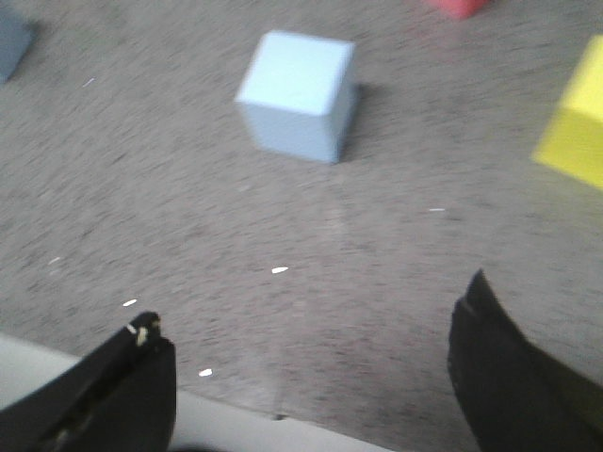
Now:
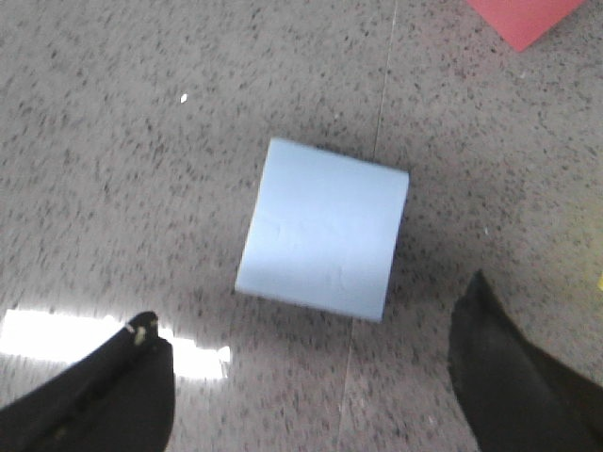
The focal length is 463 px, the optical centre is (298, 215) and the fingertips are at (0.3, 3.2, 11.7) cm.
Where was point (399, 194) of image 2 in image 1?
[343, 53]
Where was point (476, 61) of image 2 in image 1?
[428, 27]
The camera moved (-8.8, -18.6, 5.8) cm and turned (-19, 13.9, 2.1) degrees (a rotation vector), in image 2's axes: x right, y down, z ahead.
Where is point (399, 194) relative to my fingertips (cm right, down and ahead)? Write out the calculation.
Match in image 1: (343, 53)
Lens distortion: small
Without the rotation = (343, 53) rotated by (19, -13.9, -2.1) degrees = (216, -153)
Disparity in y = -153 - 194 = -347 px
Pixels from centre = -153 - 215 = -368 px
Depth = (focal length × move down - pixels from centre × move ahead) / disparity = (463 × (-18.6) - (-368) × 5.8) / (-347) = (-8611.8 - (-2134.4)) / (-347) = -6477.4 / (-347) = 18.7 cm
Right of the camera = (x - centre x) × depth / focal length = (399 - 298) × 18.7 / 463 = 4.1 cm
Down from the camera = (y - centre y) × depth / focal length = (194 - 215) × 18.7 / 463 = -0.8 cm
From the fingertips = (right, down, depth) - fingertips = (4.1, -0.8, 18.7) - (0.3, 3.2, 11.7) = (3.8, -4.0, 7.0) cm
Is that point where the fingertips would close? no
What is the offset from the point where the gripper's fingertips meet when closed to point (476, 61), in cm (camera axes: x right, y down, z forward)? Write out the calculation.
Match in image 1: (428, 27)
Lens distortion: small
Without the rotation = (428, 27) rotated by (19, -13.9, -2.1) degrees = (316, -179)
Disparity in y = -179 - 61 = -240 px
Pixels from centre = -179 - 215 = -394 px
Depth = (focal length × move down - pixels from centre × move ahead) / disparity = (463 × (-18.6) - (-394) × 5.8) / (-240) = (-8611.8 - (-2285.2)) / (-240) = -6326.6 / (-240) = 26.4 cm
Right of the camera ≈ 10.0 cm
Down from the camera ≈ -8.6 cm
From the fingertips = (right, down, depth) - fingertips = (10.0, -8.6, 26.4) - (0.3, 3.2, 11.7) = (9.7, -11.8, 14.7) cm
Is that point where the fingertips would close? no
